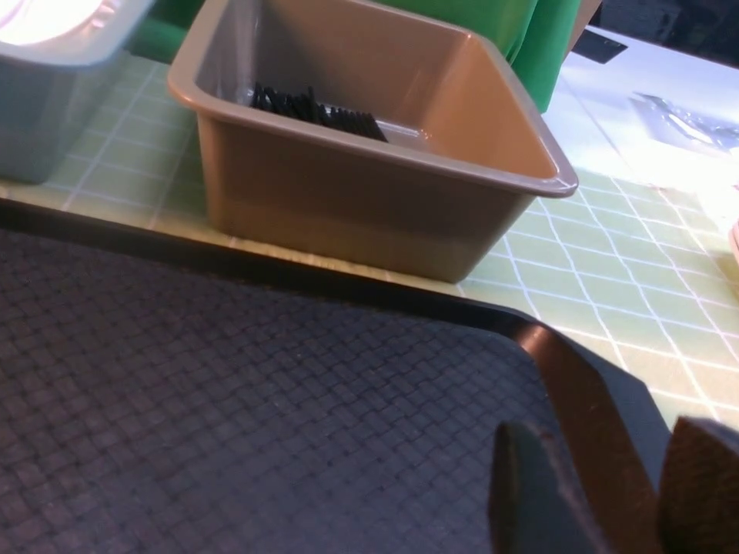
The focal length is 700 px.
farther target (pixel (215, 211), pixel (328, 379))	pixel (215, 211)
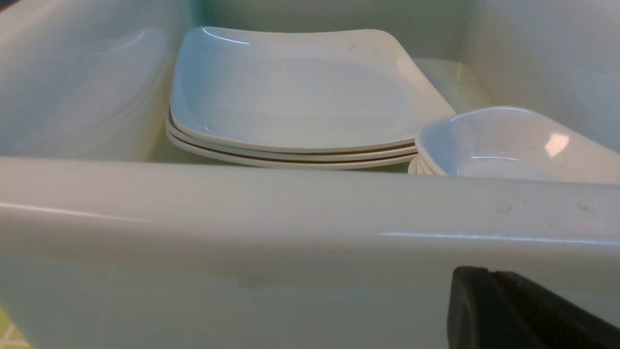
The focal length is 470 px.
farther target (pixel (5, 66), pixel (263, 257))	pixel (5, 66)
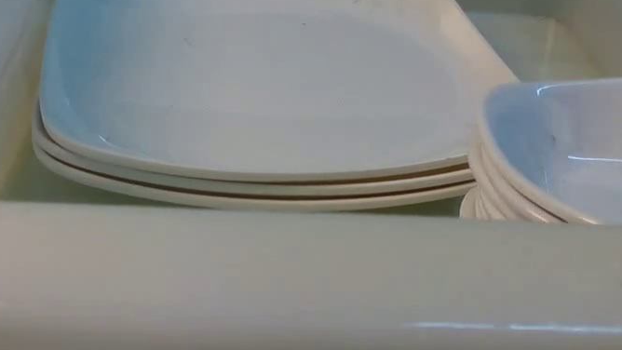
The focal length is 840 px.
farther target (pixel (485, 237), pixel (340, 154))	pixel (340, 154)
